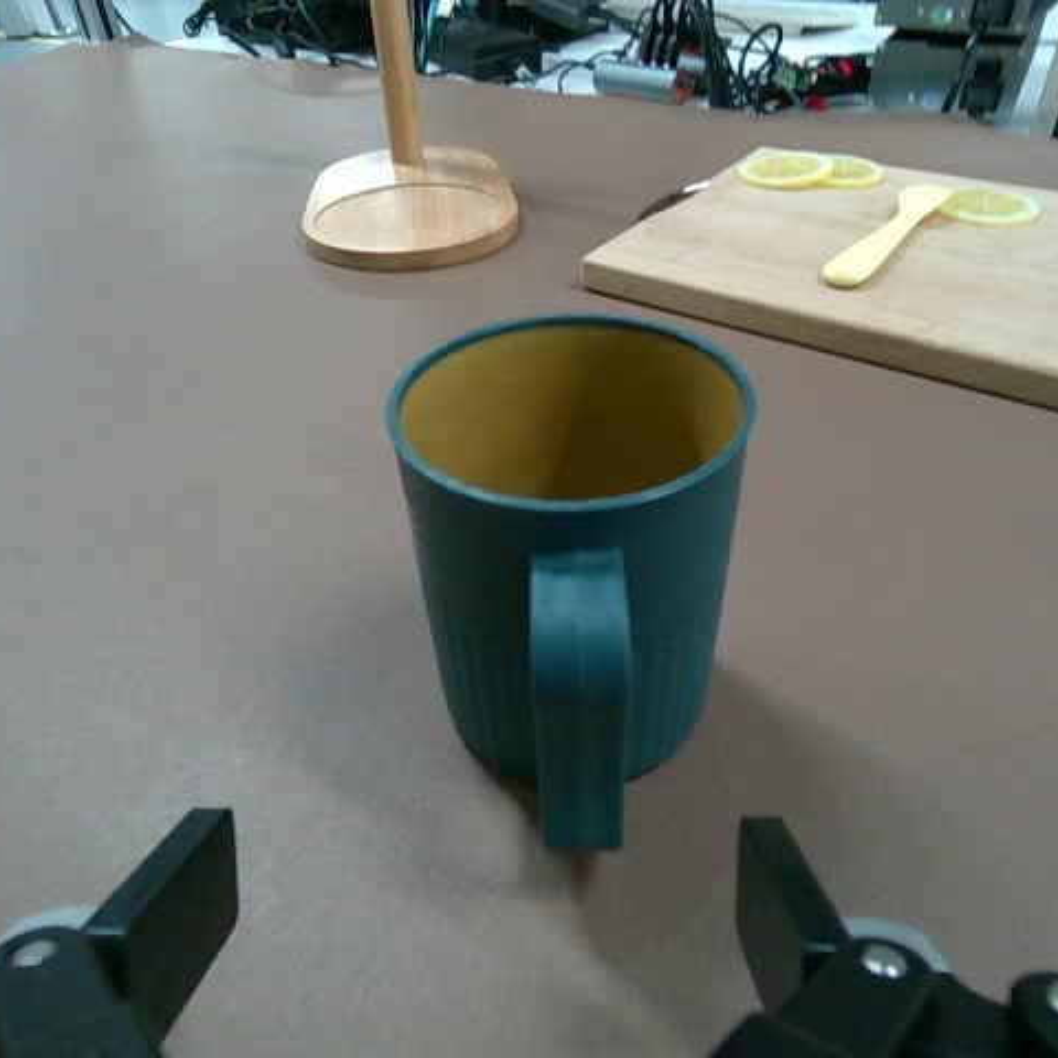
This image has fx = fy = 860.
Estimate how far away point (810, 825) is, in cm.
21.4
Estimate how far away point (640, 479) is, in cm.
24.6
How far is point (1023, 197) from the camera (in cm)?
50.2
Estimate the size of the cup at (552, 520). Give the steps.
Physical size: about 12.0 cm
Edge pixels: (510, 773), (586, 316)
Size in the image = sqrt((586 - 510)^2 + (773 - 316)^2) = 463 px
